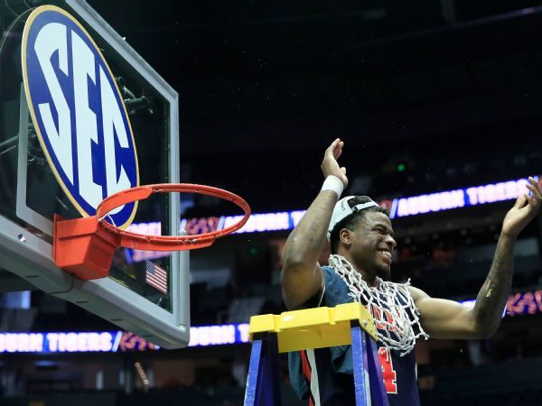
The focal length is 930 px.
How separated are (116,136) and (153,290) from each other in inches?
35.3

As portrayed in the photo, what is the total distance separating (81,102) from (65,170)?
47cm

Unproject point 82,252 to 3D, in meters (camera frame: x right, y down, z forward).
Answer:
(-0.86, 0.22, 4.26)

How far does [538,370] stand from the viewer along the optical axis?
21570 millimetres

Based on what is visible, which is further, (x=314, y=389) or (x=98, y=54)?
(x=98, y=54)

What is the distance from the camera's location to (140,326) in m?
5.06

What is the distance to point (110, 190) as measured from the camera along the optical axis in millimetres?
4881

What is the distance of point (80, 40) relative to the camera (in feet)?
16.2

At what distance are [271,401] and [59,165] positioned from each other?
1.69 meters

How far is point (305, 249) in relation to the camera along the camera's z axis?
11.8ft

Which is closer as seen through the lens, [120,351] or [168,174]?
[168,174]

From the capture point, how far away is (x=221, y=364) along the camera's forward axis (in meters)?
29.1

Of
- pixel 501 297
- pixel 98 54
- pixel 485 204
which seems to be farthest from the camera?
pixel 485 204

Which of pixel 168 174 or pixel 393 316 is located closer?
pixel 393 316

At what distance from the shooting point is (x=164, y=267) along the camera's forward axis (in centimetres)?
548

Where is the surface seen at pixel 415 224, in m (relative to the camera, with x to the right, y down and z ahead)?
(4.15, 0.61, 26.66)

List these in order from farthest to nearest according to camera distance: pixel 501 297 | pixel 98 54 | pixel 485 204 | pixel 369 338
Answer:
pixel 485 204 → pixel 98 54 → pixel 501 297 → pixel 369 338

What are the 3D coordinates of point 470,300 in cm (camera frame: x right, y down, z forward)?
(429, 211, 2001)

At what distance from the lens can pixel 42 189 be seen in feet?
14.5

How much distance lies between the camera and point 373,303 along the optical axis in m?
4.18

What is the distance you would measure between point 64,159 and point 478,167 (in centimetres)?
2257

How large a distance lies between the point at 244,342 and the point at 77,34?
19.8 metres

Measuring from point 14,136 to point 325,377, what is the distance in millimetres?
1770
